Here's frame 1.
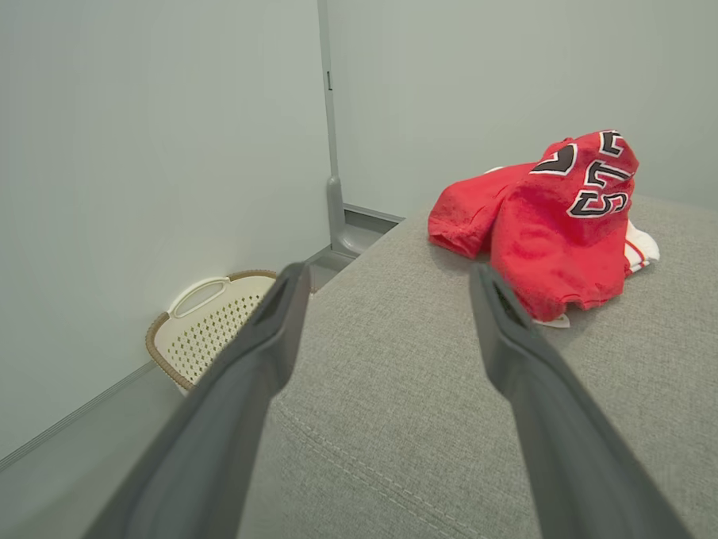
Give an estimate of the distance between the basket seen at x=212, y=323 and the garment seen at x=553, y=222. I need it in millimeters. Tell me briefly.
568 mm
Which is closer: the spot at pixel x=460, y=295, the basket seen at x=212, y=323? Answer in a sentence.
It looks like the spot at pixel x=460, y=295 is nearer.
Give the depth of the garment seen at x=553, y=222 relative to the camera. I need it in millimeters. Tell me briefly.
Looks like 310 mm.
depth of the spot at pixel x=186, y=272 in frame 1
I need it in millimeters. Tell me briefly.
Close to 643 mm.
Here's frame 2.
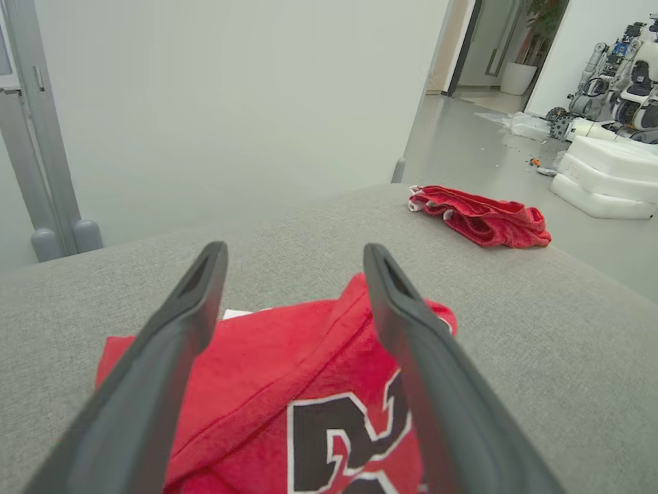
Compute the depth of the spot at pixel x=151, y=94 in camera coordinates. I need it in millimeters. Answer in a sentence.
It's about 530 mm away.
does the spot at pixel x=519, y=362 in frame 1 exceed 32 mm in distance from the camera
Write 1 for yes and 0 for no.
1
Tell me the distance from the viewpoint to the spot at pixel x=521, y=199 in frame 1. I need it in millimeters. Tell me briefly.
Somewhere near 301 mm.
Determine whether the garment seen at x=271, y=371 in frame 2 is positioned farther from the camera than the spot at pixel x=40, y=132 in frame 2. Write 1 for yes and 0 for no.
0
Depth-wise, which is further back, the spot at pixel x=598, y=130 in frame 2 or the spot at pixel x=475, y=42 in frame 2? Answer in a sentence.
It would be the spot at pixel x=475, y=42 in frame 2.
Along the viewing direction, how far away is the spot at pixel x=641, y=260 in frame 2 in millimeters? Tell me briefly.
Somewhere near 1458 mm.
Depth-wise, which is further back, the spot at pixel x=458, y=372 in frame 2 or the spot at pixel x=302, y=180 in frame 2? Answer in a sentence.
The more distant is the spot at pixel x=302, y=180 in frame 2.
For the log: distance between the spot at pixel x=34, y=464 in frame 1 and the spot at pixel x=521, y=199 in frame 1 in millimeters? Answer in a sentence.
The distance is about 726 mm.
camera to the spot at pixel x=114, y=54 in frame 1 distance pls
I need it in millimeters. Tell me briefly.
Depth: 463 mm.
